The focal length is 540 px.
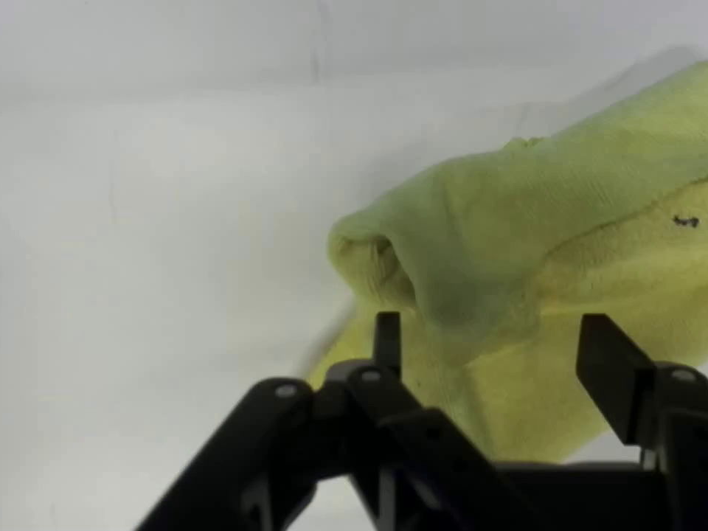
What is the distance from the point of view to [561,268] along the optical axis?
20.7 centimetres

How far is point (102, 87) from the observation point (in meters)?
0.257

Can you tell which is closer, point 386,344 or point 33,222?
point 386,344

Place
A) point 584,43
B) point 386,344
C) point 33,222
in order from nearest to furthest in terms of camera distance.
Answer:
point 386,344
point 584,43
point 33,222

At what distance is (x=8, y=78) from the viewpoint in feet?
0.860

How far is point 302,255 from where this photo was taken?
0.247m

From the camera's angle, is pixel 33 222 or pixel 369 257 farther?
pixel 33 222

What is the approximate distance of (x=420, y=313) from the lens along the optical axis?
8.19 inches

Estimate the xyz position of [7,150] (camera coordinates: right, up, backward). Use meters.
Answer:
(-0.159, 0.053, -0.263)

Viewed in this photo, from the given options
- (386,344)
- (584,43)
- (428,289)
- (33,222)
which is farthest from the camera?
(33,222)

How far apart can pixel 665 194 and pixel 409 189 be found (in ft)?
0.320

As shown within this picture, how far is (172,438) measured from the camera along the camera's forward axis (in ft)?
0.845

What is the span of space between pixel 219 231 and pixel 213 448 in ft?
0.535

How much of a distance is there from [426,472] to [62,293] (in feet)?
0.758

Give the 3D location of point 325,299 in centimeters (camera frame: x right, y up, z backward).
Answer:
(-1.3, -1.5, -24.6)

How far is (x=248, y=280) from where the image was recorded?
250mm

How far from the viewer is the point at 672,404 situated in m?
0.104

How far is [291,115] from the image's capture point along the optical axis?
0.814 ft

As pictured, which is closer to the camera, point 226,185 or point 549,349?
point 549,349

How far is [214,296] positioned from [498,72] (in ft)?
0.533

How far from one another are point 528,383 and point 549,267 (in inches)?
2.05

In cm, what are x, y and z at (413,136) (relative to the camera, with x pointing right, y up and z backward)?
(2.7, 5.8, -24.3)

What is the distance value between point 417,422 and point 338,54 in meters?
0.193
